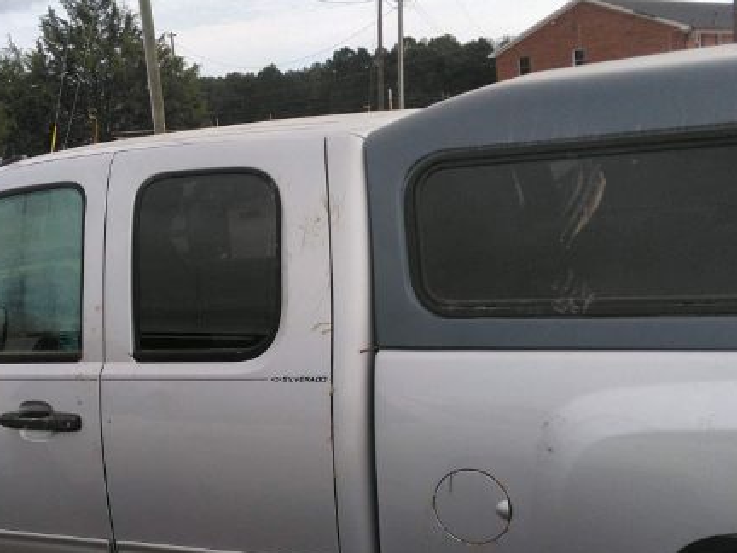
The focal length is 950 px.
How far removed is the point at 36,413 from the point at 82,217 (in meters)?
0.63

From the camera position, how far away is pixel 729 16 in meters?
67.8

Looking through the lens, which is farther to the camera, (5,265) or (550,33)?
(550,33)

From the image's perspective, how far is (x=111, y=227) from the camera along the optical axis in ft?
9.39

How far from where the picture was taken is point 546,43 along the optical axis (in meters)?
66.9

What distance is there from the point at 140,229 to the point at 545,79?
3.99 feet

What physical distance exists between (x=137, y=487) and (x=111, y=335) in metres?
0.46

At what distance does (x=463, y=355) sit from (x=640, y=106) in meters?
0.71

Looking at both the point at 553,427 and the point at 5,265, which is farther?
the point at 5,265

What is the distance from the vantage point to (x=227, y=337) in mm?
2682

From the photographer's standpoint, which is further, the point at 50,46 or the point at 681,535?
the point at 50,46

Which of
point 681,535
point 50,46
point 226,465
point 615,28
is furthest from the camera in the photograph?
point 615,28

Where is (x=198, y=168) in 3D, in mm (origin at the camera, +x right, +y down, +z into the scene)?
(-508, -323, 2829)

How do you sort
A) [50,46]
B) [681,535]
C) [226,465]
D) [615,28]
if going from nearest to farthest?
[681,535]
[226,465]
[50,46]
[615,28]

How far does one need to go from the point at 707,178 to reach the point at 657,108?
0.65 ft

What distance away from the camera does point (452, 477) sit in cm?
237

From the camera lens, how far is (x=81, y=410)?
2.76 m

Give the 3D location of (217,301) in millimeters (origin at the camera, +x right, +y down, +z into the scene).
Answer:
(-437, 71, 2718)

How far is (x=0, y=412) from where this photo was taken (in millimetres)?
2851

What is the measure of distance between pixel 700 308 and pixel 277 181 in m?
1.14

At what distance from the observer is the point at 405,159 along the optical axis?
259 cm

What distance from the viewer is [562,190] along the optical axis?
245 cm

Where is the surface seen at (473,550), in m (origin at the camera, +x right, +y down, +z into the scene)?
(0.26, 0.68, 2.38)
